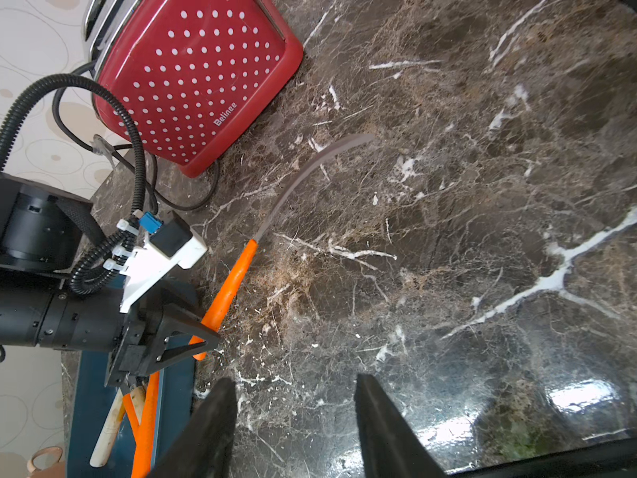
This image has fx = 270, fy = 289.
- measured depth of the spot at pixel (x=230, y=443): 9.1 centimetres
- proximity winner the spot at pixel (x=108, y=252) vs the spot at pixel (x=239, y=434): the spot at pixel (x=108, y=252)
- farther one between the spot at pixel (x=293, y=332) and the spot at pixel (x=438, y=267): the spot at pixel (x=293, y=332)
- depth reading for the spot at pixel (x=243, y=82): 36.6 centimetres
